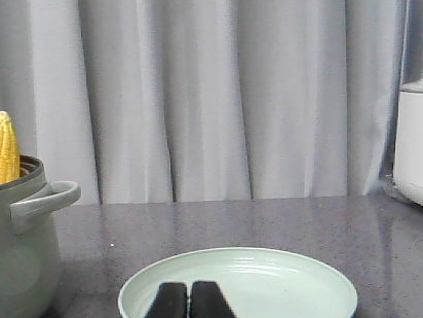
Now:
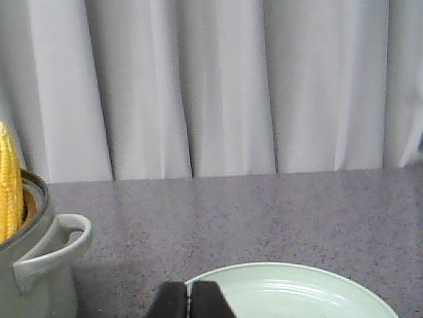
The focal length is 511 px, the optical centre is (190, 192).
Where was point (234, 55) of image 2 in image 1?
[213, 90]
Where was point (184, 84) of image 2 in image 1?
[168, 116]
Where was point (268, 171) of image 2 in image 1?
[244, 197]
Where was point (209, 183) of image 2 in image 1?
[189, 206]
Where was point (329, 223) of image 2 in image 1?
[296, 231]
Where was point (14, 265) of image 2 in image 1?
[11, 205]
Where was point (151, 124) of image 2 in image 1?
[137, 151]
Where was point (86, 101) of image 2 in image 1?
[79, 129]
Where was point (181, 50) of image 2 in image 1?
[165, 85]
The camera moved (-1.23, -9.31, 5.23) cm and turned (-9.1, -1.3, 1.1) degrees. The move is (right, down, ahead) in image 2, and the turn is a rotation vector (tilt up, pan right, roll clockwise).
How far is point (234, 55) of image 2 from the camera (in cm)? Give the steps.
Match in image 1: (213, 90)
Lens distortion: small
With the camera's turn undone = (213, 90) rotated by (9.1, 1.3, -1.1) degrees = (223, 1)
Parallax in y = 1 − 55 = -54 px
Pixels from centre = 1 − 192 = -191 px
Depth = (focal length × move down − pixels from centre × move ahead) ÷ parallax = (511 × (-9.31) − (-191) × 5.23) ÷ (-54) = (-4757.41 − (-998.93)) ÷ (-54) = -3758.48 ÷ (-54) = 69.6 cm
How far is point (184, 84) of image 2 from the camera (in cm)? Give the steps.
Match in image 1: (168, 116)
Lens distortion: small
With the camera's turn undone = (168, 116) rotated by (9.1, 1.3, -1.1) degrees = (177, 31)
Parallax in y = 31 − 84 = -53 px
Pixels from centre = 31 − 192 = -161 px
Depth = (focal length × move down − pixels from centre × move ahead) ÷ parallax = (511 × (-9.31) − (-161) × 5.23) ÷ (-53) = (-4757.41 − (-842.03)) ÷ (-53) = -3915.38 ÷ (-53) = 73.9 cm
